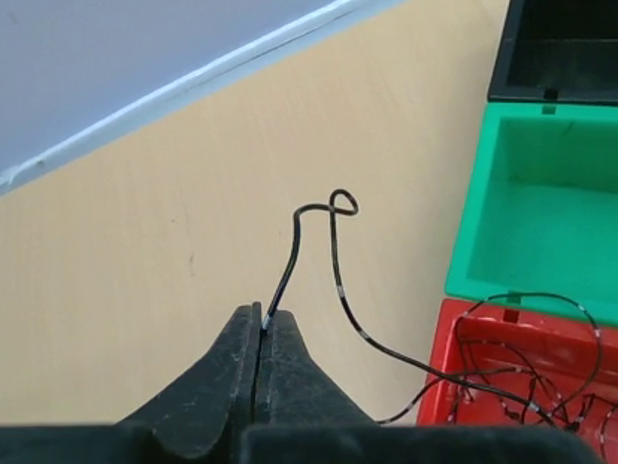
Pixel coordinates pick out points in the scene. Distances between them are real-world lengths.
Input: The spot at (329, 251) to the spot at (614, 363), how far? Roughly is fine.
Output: 20 cm
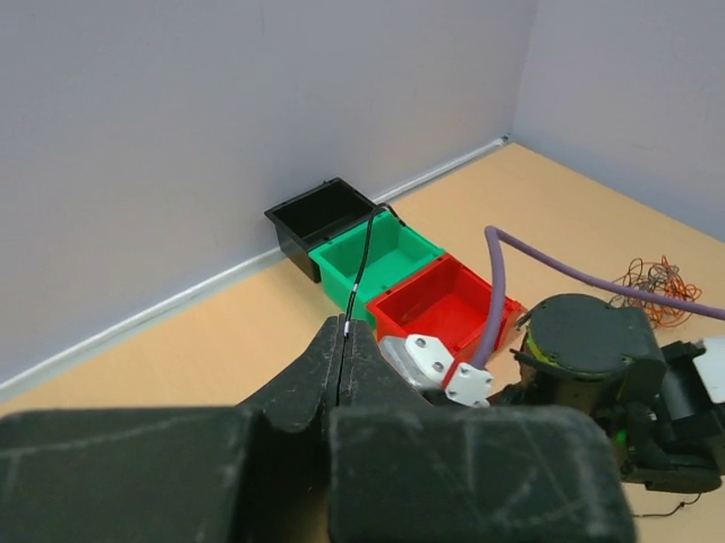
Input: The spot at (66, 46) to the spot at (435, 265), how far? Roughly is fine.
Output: 45 cm
